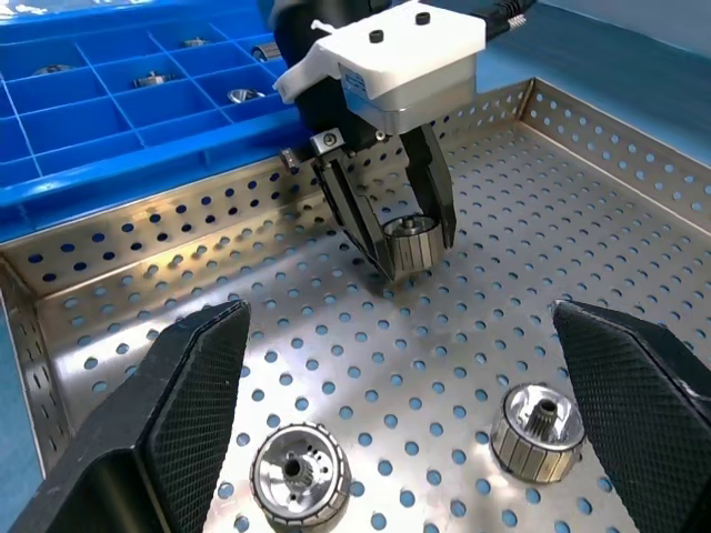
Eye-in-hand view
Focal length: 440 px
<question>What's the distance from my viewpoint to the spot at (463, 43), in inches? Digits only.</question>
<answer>5.6</answer>
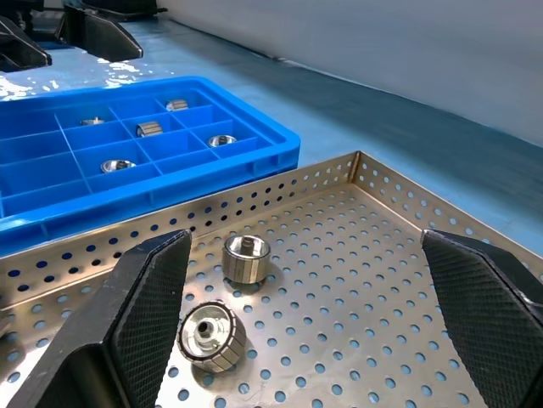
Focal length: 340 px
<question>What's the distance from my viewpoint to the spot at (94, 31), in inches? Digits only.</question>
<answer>9.7</answer>
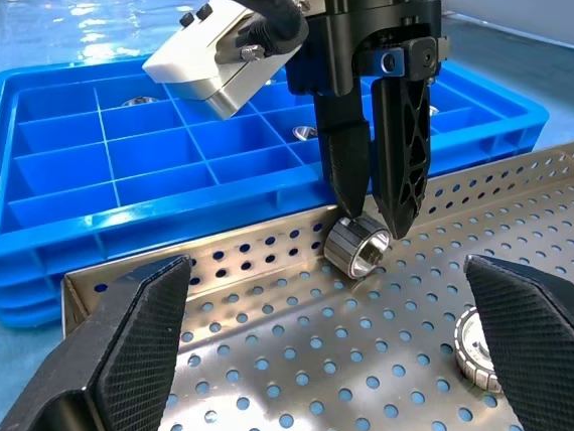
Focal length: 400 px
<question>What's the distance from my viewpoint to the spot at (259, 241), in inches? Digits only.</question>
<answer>8.2</answer>
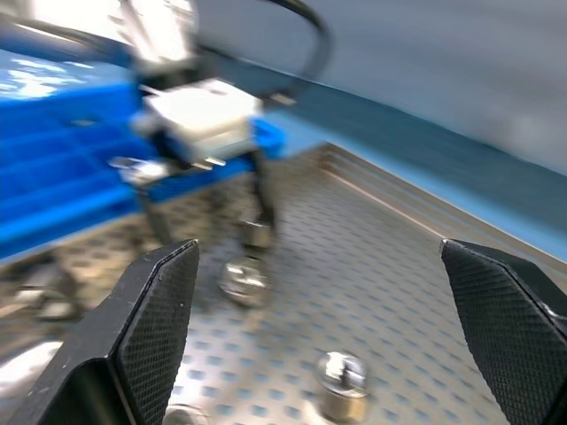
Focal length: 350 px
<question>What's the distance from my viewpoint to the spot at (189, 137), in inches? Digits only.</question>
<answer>7.4</answer>
